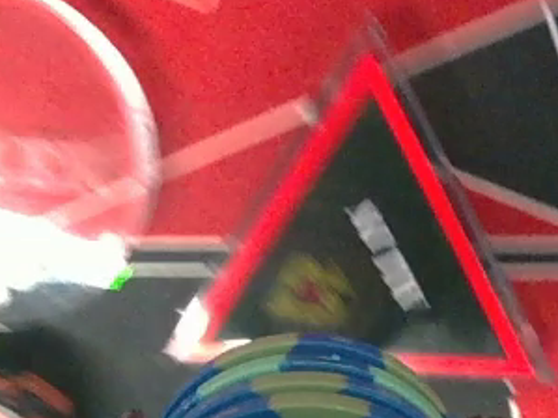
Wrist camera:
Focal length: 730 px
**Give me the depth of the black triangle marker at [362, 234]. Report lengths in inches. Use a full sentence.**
The camera is separated from the black triangle marker at [362, 234] by 4.7 in.

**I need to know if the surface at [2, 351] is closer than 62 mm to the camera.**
no

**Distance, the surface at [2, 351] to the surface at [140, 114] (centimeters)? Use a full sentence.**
The actual distance between the surface at [2, 351] and the surface at [140, 114] is close to 5.6 cm.

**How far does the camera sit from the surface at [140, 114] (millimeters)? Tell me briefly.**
The depth of the surface at [140, 114] is 123 mm.

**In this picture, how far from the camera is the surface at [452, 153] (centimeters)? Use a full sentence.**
The estimated depth of the surface at [452, 153] from the camera is 12.4 cm.

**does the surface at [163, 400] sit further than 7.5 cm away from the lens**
yes

